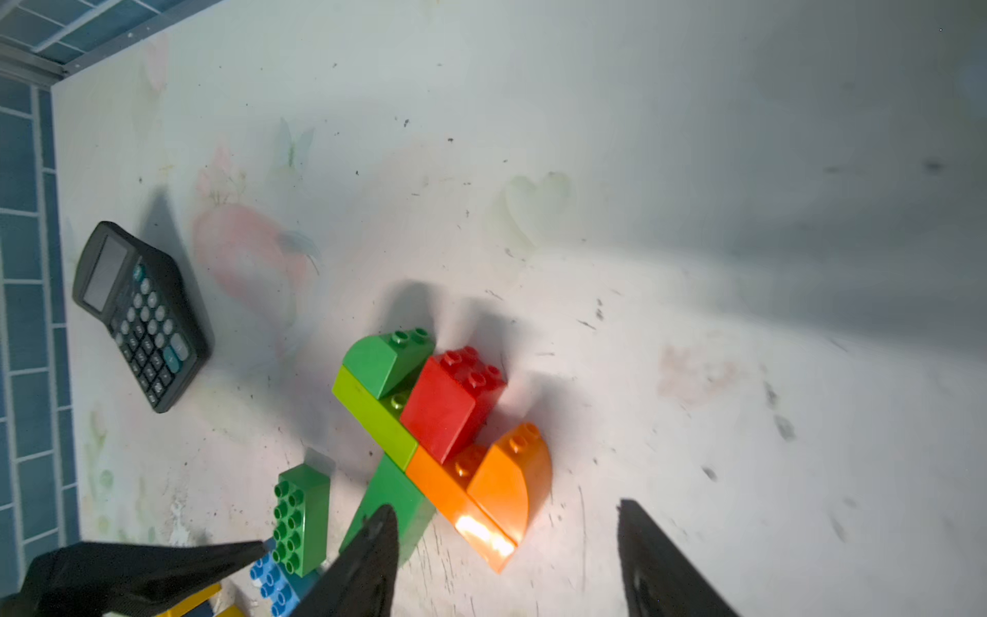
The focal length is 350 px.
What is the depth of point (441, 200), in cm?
20.2
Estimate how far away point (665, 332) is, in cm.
15.1
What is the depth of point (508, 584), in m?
0.195
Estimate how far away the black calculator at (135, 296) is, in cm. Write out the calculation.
Actual size ≈ 16.0 cm
Edge pixels: (91, 235), (193, 376)
Apparent size = sqrt((193 - 91)^2 + (376 - 235)^2) = 174 px
Distance = focal length * actual size / apparent size = 350 * 16.0 / 174 = 32.2 cm
